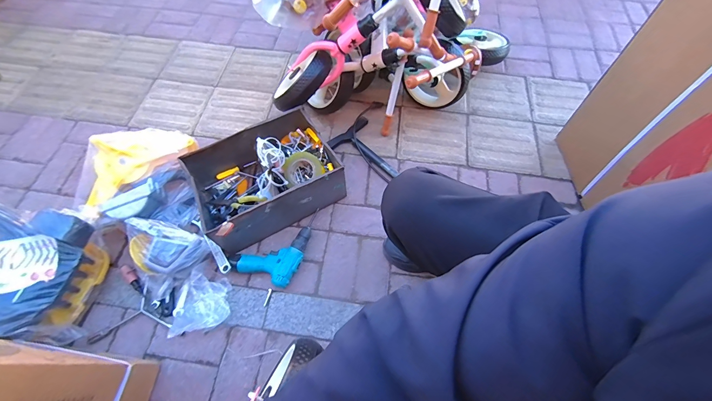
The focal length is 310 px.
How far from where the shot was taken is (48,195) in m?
0.951

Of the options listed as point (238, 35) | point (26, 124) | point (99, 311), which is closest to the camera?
point (99, 311)

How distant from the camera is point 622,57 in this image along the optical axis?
0.748 metres

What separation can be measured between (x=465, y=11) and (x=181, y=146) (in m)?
1.025

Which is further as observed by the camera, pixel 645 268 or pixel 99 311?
pixel 99 311

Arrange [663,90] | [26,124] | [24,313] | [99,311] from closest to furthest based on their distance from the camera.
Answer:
[24,313]
[663,90]
[99,311]
[26,124]

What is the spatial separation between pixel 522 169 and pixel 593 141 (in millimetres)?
203

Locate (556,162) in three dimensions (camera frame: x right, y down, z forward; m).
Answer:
(0.694, -0.132, 1.062)

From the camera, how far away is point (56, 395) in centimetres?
49.2

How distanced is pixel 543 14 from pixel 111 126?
6.140 feet

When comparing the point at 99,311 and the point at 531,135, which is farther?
the point at 531,135

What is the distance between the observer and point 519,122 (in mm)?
1143

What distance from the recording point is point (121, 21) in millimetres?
1340

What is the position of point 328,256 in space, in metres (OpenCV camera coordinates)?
(-0.083, 0.168, 0.918)

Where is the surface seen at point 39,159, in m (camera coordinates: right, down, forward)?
(-1.036, -0.135, 1.002)

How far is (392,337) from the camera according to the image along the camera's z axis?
0.255 m

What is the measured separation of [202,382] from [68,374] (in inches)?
12.64

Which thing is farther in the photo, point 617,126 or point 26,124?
point 26,124

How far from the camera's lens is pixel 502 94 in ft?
3.949

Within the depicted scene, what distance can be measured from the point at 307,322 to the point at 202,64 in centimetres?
108.8

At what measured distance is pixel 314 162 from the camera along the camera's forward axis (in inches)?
37.35

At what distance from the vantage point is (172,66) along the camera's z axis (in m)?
1.228

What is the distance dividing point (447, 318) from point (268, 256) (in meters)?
0.718
